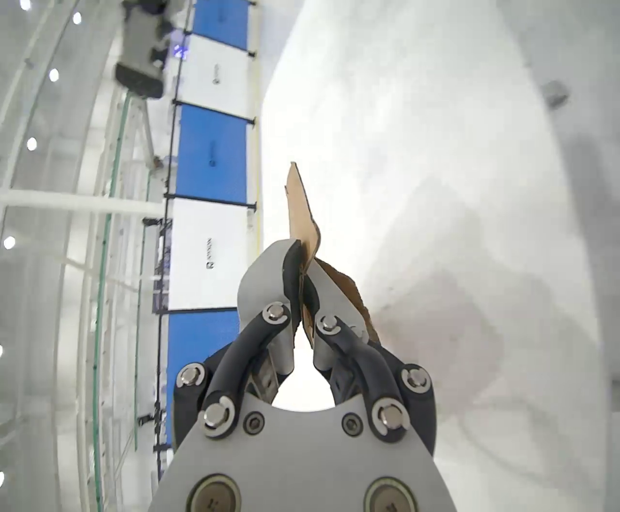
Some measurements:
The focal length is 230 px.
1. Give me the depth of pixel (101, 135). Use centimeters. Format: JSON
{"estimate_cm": 469}
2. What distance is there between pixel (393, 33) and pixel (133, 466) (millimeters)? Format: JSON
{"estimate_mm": 6350}
